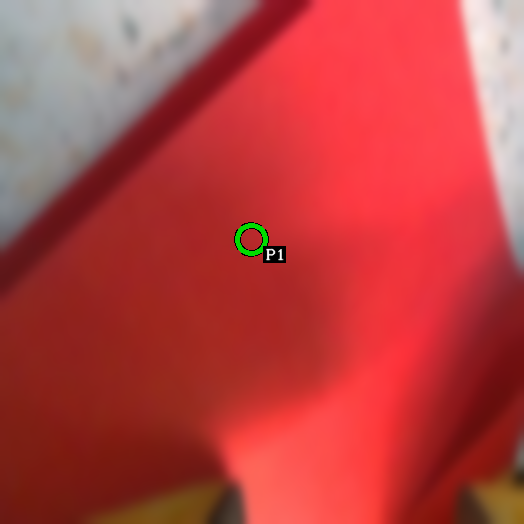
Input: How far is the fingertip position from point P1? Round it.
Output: 2 in.
